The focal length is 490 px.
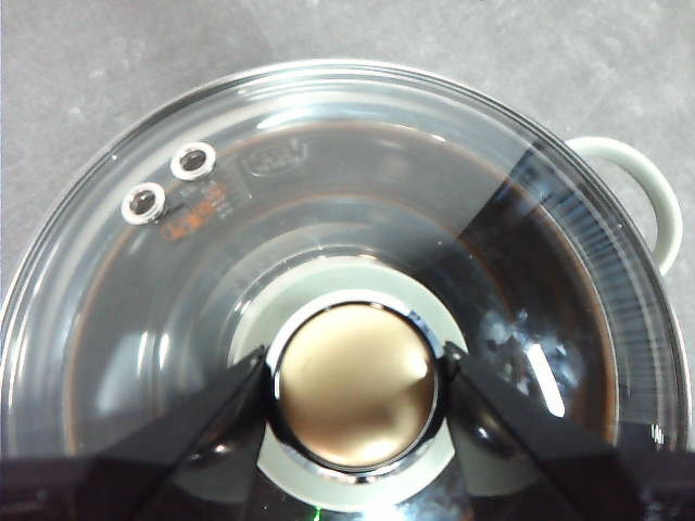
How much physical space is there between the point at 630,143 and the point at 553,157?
20.8 centimetres

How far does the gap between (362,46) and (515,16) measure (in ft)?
0.386

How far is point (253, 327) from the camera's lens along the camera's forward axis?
15.7cm

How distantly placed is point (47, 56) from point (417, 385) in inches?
14.82

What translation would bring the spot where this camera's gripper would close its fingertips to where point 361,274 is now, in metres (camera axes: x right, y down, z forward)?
(0.002, -0.023, 0.012)

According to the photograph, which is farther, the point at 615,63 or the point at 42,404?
the point at 615,63

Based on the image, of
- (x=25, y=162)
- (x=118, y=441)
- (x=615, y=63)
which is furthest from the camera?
(x=615, y=63)

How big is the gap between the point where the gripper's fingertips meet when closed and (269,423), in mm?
27

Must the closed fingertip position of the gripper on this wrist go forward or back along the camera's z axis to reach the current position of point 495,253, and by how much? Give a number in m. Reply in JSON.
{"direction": "forward", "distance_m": 0.058}

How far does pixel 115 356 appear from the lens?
173 millimetres

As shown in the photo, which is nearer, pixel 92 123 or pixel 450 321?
pixel 450 321

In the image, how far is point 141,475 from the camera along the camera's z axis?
0.270 ft

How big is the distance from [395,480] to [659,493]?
0.083m

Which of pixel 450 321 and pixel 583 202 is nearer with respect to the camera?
pixel 450 321

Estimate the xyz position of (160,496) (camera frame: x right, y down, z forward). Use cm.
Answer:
(-3.5, 4.2, 8.8)

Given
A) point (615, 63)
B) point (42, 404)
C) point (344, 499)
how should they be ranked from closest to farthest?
point (344, 499)
point (42, 404)
point (615, 63)

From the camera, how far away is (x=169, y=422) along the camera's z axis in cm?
9.5

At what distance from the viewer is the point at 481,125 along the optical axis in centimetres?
19.0

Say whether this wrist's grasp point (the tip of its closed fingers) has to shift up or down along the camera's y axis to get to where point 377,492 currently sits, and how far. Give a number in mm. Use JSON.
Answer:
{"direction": "down", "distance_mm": 37}

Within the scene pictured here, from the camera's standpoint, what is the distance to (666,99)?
14.16 inches

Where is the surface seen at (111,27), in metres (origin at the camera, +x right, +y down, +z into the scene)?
(-0.177, -0.170, 0.359)

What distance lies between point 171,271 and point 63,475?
0.393ft

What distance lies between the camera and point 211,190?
7.20 inches

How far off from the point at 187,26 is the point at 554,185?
0.298 meters

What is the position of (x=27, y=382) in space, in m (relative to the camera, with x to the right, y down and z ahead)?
(-0.110, 0.041, 0.166)

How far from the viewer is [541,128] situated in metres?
0.190

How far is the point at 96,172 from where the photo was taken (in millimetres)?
180
